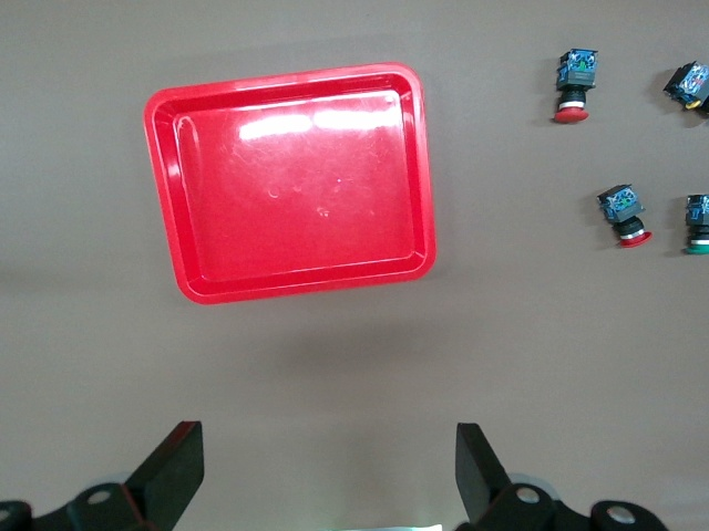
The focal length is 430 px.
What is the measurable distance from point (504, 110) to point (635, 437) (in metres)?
0.519

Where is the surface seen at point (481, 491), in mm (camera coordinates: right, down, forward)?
(34, 62, 118)

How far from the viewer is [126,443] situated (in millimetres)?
615

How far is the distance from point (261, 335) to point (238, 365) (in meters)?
0.056

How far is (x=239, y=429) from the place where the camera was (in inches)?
24.27

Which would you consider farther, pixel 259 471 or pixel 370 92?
pixel 259 471

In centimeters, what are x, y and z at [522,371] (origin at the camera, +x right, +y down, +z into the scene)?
(23.5, 14.4, 61.1)

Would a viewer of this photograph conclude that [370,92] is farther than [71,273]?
No

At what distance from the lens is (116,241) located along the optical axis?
1.825 ft

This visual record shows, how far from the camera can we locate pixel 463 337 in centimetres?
59.8

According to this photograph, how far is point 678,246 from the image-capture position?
58.1 cm

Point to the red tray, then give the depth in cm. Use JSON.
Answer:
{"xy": [294, 183], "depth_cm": 54.8}

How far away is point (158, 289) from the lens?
57.1cm

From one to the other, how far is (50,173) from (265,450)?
470mm

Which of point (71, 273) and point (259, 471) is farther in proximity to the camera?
point (259, 471)

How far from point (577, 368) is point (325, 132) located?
482mm

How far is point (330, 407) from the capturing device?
2.012 ft

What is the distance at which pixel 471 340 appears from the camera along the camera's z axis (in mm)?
599
